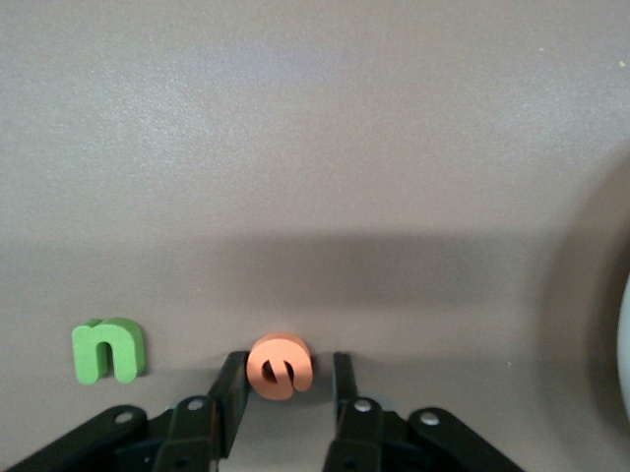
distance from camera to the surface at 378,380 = 16.0 cm
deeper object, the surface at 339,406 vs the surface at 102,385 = the surface at 102,385
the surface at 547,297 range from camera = 15.8 cm
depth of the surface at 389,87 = 14.6 cm
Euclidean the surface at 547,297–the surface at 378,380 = 7.9 cm
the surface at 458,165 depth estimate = 15.1 cm
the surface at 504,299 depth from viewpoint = 15.8 cm
